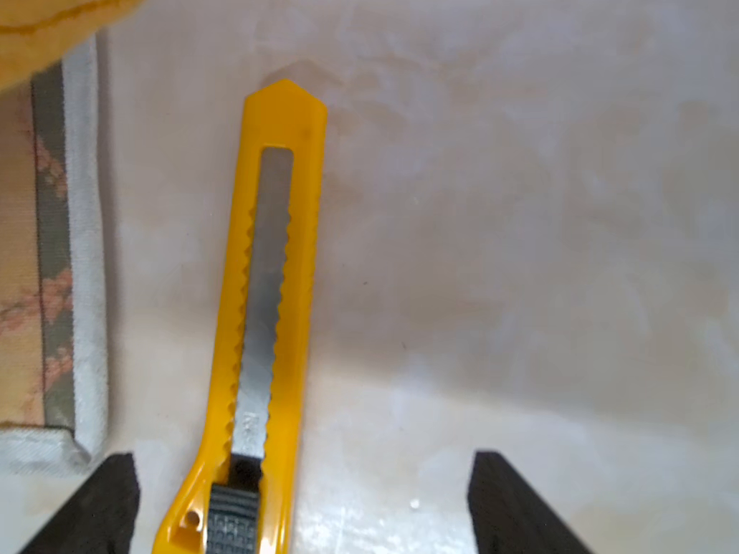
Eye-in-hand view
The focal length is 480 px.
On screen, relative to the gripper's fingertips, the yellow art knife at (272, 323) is higher.
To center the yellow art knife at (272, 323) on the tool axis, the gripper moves 9 millimetres left and 4 millimetres up.
